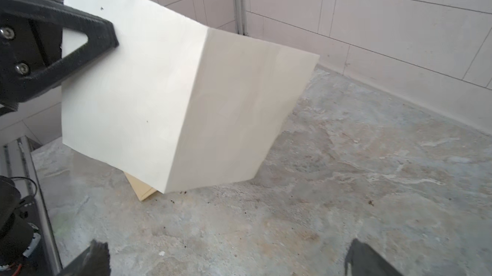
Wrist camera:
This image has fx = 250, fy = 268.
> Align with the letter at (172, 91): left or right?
left
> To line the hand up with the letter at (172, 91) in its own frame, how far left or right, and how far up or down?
left: 0.034 m, then up: 0.027 m
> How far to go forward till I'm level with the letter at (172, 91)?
roughly 0.091 m
